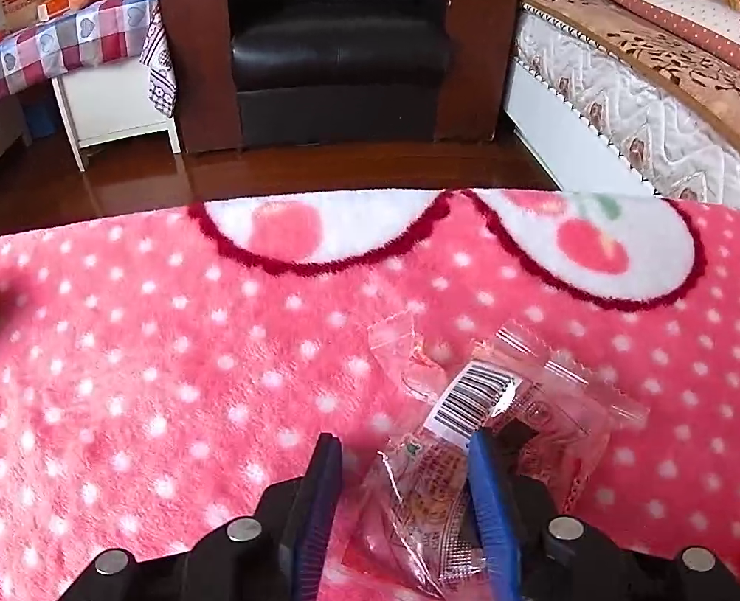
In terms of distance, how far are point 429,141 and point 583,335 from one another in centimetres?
118.7

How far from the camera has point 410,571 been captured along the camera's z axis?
0.336 feet

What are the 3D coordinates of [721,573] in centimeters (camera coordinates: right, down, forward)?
(6.1, 4.7, 5.0)

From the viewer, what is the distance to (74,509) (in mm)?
109

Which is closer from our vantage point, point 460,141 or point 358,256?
point 358,256

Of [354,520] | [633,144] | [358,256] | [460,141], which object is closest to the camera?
[354,520]

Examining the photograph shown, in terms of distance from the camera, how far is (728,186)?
0.446 meters

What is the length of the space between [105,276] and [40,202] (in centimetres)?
140.1

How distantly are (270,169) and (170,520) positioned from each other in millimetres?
1166

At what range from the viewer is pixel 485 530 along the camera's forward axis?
9.0 centimetres

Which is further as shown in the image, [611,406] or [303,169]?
[303,169]

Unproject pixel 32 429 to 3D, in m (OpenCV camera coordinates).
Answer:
(-0.123, 0.044, 0.126)

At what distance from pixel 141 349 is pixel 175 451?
0.143ft

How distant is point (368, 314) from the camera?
0.161 metres

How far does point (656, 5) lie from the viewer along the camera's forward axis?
74.4cm

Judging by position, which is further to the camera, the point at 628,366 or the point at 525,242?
the point at 525,242

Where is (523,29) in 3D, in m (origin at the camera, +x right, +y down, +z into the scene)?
(0.385, -0.719, 0.992)

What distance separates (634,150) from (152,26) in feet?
3.700

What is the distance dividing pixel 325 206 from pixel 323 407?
89mm

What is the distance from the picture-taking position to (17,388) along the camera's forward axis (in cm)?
13.6

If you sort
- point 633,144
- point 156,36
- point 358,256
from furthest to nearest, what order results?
point 156,36 → point 633,144 → point 358,256

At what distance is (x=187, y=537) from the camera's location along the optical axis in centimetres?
10.7

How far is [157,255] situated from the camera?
0.174 meters
